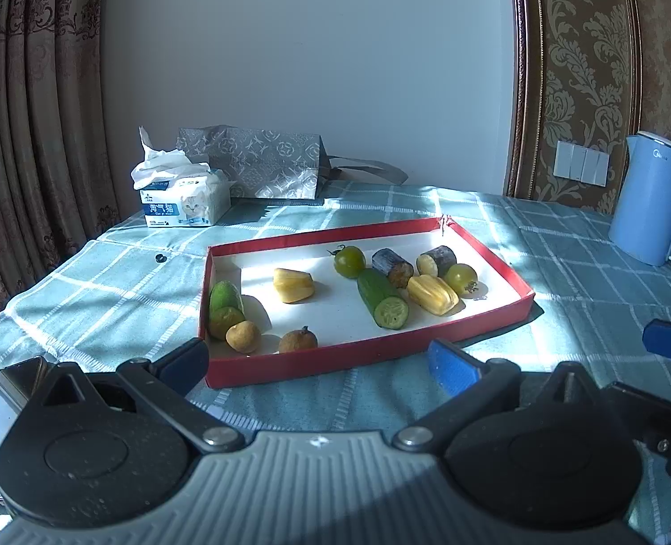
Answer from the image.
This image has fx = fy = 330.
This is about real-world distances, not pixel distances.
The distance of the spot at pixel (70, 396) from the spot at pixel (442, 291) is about 30 centimetres.
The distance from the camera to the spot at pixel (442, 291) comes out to 31 centimetres.
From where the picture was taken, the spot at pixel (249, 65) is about 75 centimetres away.
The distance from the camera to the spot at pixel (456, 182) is 81 centimetres.
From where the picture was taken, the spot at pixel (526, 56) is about 54 centimetres away.
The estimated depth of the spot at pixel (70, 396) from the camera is 7 centimetres.
